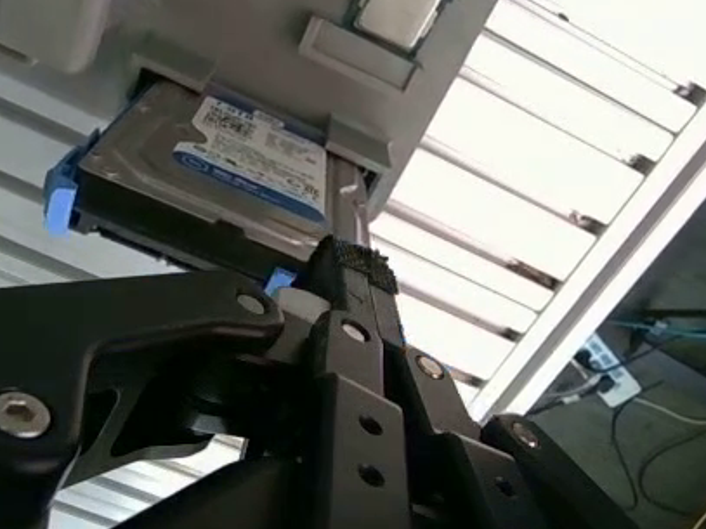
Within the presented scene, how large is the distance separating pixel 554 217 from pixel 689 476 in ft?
4.816

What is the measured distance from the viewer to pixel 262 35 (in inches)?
13.08

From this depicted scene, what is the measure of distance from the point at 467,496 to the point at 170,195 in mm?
155

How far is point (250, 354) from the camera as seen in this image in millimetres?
109

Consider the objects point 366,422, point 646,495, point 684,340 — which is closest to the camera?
point 366,422

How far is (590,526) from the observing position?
0.326 ft

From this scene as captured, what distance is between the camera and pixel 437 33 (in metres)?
0.334

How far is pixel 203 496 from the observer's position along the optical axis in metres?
0.076

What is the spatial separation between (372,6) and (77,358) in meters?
0.275

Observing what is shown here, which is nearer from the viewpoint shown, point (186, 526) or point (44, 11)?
point (186, 526)

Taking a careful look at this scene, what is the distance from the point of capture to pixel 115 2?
226mm

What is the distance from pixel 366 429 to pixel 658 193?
335 millimetres

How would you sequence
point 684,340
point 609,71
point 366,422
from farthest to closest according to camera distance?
point 684,340
point 609,71
point 366,422

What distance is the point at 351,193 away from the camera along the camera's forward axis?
11.58 inches

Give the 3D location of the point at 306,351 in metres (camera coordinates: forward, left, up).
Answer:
(0.118, 0.008, -0.015)

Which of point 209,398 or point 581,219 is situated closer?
point 209,398

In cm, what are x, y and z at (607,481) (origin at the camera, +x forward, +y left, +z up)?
(159.9, -58.9, -50.4)

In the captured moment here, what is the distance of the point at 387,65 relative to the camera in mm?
334

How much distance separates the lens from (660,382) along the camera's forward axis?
4.799 ft

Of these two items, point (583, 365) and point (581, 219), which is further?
point (583, 365)

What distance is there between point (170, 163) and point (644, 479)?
1639 mm

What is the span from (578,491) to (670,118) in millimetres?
307

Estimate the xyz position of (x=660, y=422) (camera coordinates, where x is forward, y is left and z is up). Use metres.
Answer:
(1.523, -0.668, -0.346)
